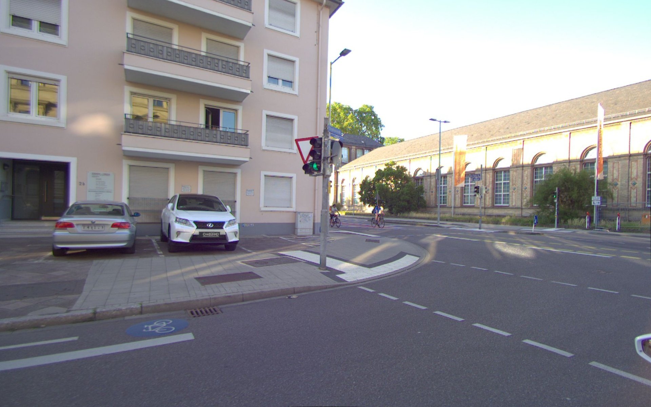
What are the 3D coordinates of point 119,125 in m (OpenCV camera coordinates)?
(-7.72, -2.86, 12.33)

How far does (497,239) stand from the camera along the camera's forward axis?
15.7 metres

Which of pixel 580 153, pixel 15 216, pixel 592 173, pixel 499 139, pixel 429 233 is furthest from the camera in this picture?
pixel 499 139

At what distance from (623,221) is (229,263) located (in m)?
31.4

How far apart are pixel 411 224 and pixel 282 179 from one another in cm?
1410

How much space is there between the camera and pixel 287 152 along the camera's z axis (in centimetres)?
1576

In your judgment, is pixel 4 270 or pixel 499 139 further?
pixel 499 139

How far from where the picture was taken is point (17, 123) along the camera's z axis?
1089 cm

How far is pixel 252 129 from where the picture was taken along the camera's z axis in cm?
1489

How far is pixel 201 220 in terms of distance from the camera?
9183mm

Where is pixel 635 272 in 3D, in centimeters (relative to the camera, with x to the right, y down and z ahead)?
(762, 159, 826)

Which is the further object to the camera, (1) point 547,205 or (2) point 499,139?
(2) point 499,139

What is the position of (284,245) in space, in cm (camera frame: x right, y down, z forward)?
(-148, 130, 1137)

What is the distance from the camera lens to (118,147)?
1233 centimetres

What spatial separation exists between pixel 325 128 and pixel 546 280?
6058 millimetres

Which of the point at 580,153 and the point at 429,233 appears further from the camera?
the point at 580,153

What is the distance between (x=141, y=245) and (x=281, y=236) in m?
5.47

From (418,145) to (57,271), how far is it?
56218 mm

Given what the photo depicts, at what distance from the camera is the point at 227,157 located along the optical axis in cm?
1326

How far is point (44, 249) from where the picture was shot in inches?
355

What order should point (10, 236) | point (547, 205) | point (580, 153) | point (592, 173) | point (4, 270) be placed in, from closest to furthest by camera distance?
point (4, 270) < point (10, 236) < point (592, 173) < point (580, 153) < point (547, 205)

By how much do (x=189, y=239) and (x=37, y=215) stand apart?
27.0 ft

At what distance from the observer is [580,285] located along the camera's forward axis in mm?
6817
